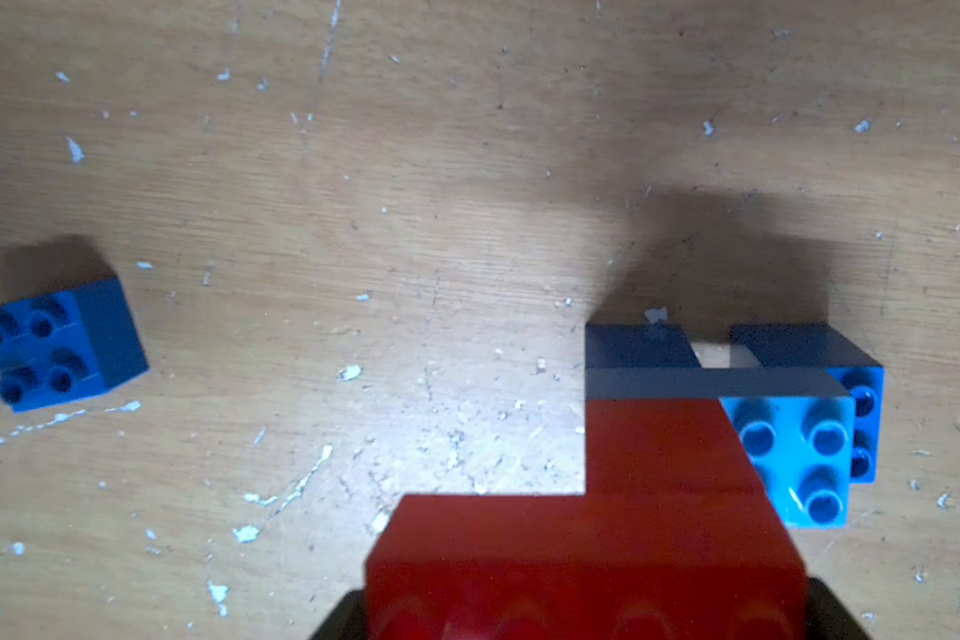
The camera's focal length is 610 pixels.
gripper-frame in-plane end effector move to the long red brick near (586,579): right by 0.002 m / up by 0.019 m
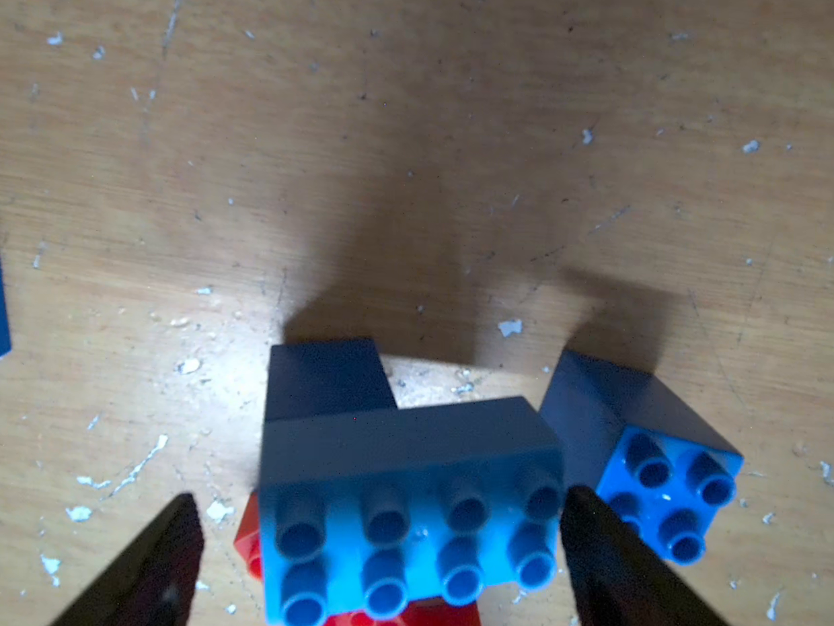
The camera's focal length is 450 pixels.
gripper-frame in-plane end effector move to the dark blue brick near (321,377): left by 0.014 m / up by 0.008 m
